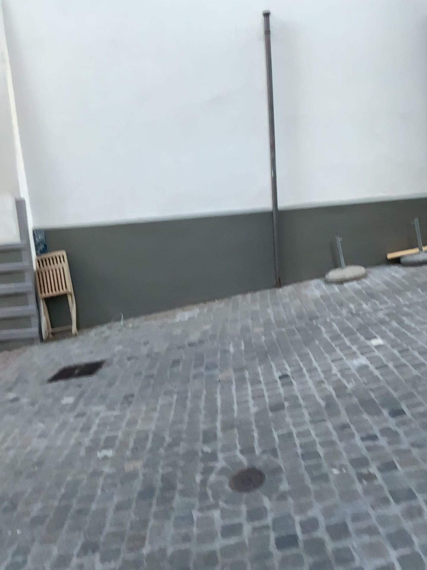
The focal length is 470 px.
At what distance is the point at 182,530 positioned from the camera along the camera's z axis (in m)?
2.09

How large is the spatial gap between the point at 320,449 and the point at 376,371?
880 mm

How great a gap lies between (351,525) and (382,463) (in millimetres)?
422

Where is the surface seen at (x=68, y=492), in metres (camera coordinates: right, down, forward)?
(-0.78, 1.15, 2.57)

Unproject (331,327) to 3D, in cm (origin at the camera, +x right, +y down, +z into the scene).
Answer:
(104, 42, 414)

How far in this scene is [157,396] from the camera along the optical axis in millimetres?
3545

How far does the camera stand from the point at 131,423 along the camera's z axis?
321 centimetres

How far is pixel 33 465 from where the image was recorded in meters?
2.95

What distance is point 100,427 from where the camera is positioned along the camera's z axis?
3.25 meters

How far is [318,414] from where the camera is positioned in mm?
2762

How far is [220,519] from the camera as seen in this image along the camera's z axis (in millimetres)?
2107

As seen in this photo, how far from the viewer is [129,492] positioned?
8.02ft

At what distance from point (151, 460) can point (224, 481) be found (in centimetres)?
53

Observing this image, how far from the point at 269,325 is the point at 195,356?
83 centimetres

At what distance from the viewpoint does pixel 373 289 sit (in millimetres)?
4914

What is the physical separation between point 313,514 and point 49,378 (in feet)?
10.6

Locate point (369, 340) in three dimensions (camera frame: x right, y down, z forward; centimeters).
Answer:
(120, 47, 362)

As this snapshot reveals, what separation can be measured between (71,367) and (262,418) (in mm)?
2571
